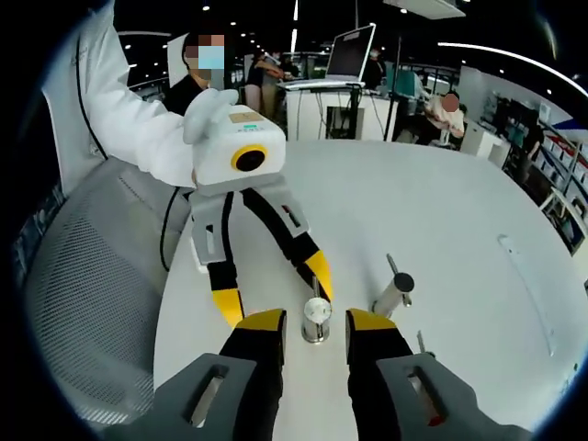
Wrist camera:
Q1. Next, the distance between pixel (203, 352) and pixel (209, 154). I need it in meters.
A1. 0.178

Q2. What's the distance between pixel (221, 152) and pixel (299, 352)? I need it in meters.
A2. 0.176

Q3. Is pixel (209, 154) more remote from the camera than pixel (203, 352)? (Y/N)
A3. N

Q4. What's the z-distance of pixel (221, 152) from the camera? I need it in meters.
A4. 0.112

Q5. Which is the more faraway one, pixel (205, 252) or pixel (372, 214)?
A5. pixel (372, 214)

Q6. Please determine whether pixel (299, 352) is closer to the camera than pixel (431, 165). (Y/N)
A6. Y

